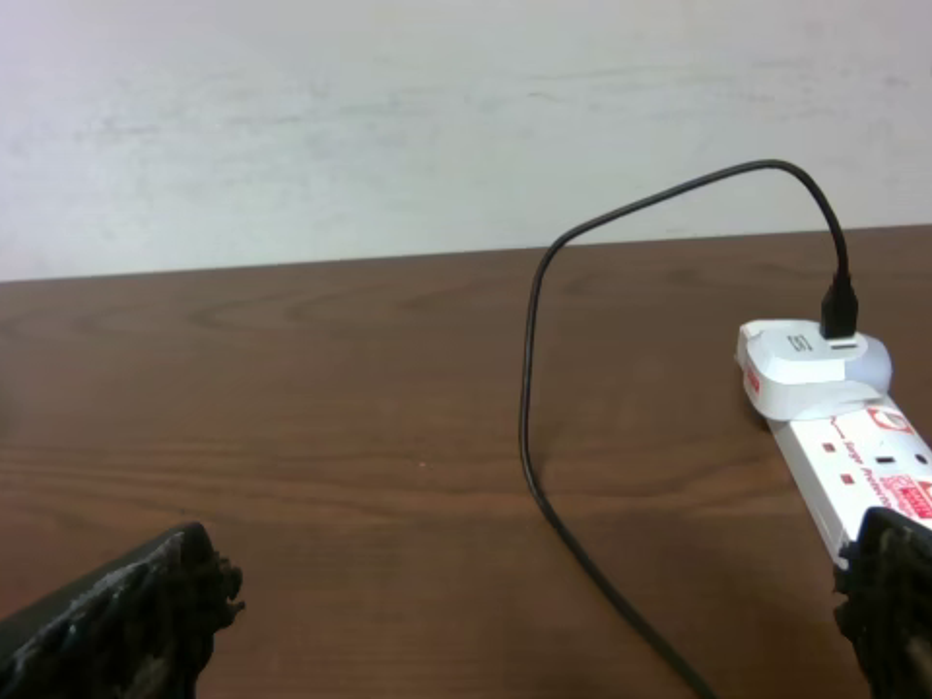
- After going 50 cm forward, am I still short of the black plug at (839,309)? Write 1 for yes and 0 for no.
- 0
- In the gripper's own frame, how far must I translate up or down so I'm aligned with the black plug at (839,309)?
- down 4.7 cm
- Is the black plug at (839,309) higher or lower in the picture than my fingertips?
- higher
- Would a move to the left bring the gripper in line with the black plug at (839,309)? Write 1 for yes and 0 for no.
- 0
